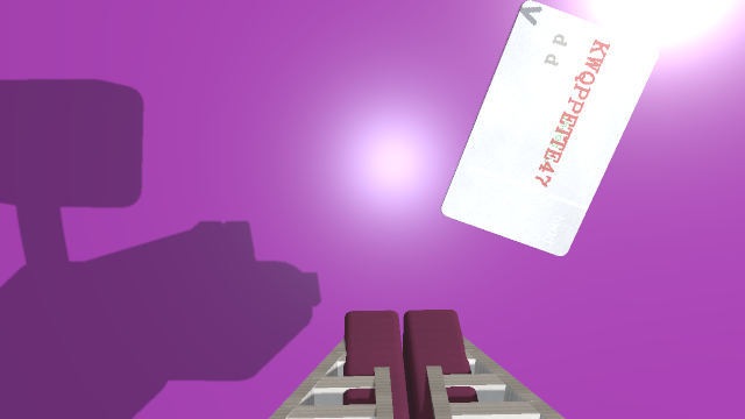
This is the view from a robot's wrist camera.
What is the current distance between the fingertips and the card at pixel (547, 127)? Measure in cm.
14.8 cm

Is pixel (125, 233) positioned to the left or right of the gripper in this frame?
left

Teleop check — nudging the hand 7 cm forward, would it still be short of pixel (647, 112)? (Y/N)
Y

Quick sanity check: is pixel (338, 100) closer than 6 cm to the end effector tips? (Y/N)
N

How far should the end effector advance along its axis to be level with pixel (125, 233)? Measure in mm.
133 mm

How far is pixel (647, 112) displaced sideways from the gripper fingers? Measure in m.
0.103 m to the right

